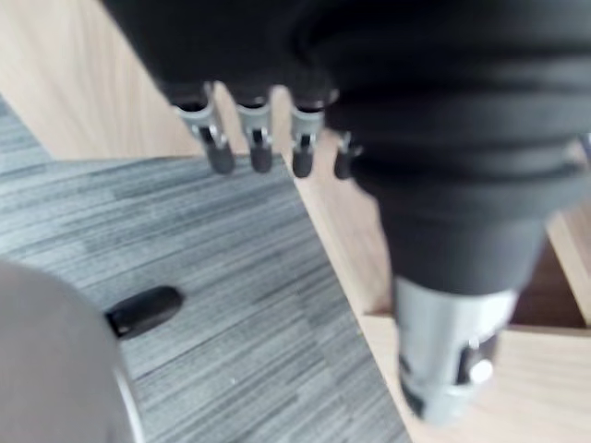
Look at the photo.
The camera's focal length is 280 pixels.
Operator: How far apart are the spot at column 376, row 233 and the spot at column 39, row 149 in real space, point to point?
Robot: 67.6 centimeters
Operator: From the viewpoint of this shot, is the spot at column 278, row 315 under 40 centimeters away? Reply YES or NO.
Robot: NO
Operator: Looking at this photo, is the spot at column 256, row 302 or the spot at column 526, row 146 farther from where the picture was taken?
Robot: the spot at column 256, row 302
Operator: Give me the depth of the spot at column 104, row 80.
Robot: 29.9 centimeters
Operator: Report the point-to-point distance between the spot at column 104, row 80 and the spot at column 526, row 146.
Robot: 38.4 centimeters
